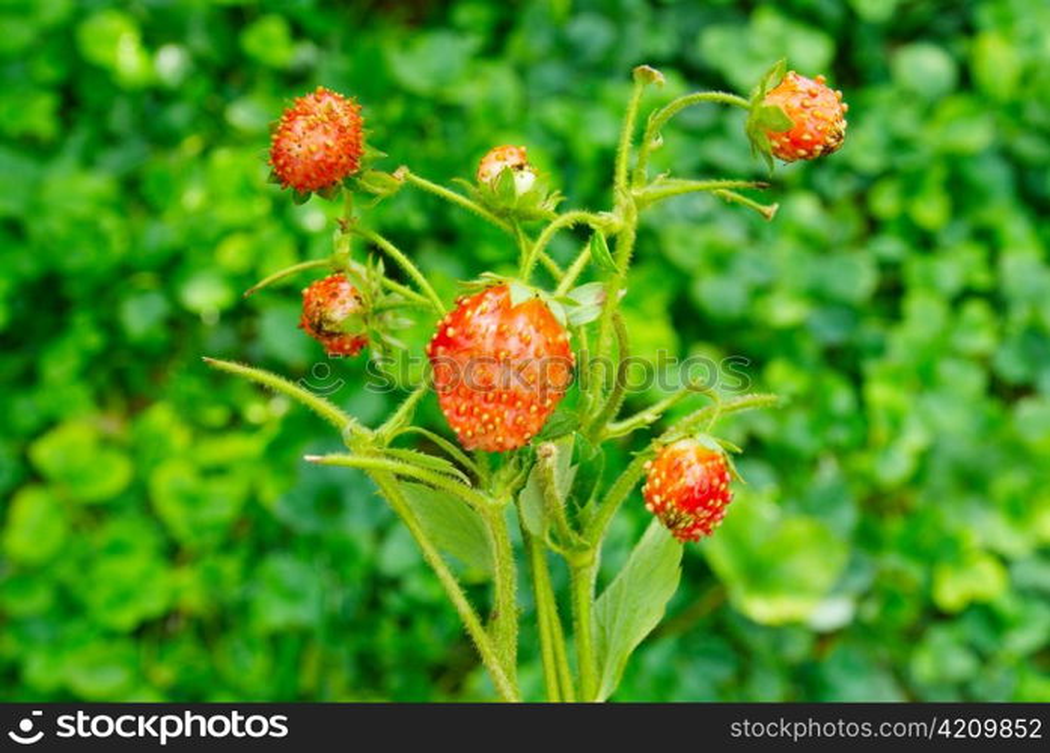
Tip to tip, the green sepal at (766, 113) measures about 1.2 cm.
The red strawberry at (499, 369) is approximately 1.8 cm in width.
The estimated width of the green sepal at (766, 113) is 0.5 cm.
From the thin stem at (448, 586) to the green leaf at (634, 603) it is 2.8 cm.
